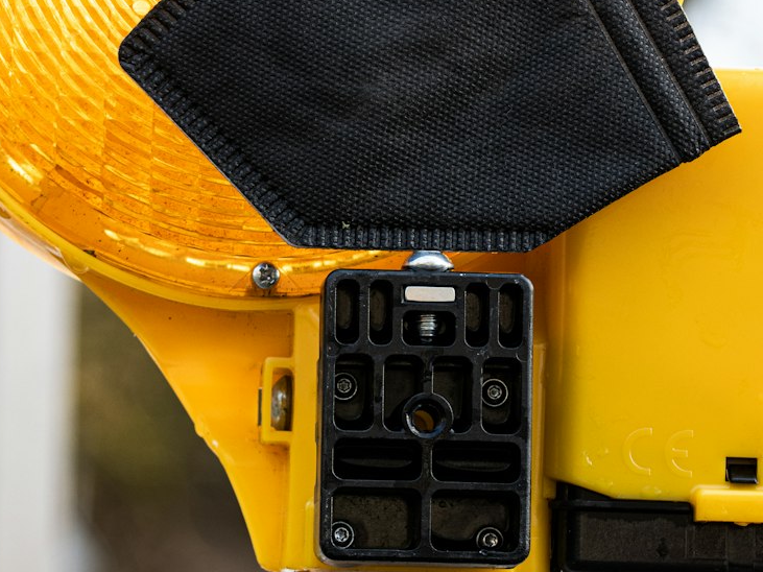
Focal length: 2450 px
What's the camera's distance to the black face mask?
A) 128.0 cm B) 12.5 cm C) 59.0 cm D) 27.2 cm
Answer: C
